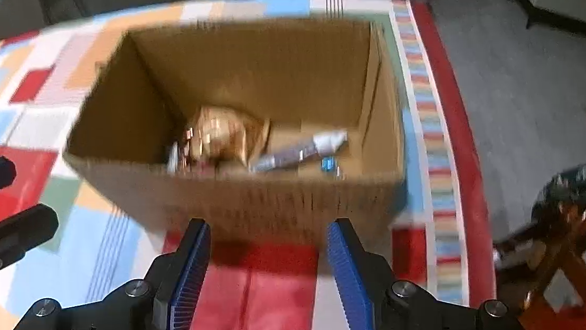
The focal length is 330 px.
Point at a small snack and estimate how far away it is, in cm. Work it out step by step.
Location: (324, 143)
Endpoints: (250, 165), (346, 137)
Size in the image = √((346 − 250)² + (165 − 137)²) = 100 px
Real size ≈ 10.1 cm
Distance = focal length × real size / size in the image = 330 × 10.1 / 100 = 33.3 cm
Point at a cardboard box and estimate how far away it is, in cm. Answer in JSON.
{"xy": [312, 76], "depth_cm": 30.6}
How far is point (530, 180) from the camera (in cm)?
100.8
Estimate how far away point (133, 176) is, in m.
0.199
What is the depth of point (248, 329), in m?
0.258
